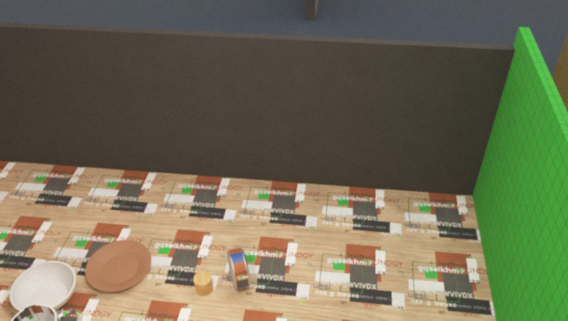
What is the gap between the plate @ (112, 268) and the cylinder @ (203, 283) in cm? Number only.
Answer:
11
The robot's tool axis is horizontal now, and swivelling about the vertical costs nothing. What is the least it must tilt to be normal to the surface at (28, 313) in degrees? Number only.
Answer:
1
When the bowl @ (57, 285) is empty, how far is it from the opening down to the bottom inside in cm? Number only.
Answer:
4
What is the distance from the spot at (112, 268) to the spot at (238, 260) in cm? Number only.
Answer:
30
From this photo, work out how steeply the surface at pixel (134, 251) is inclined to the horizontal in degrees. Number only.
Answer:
27
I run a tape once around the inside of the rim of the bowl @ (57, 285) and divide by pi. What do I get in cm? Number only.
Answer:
12
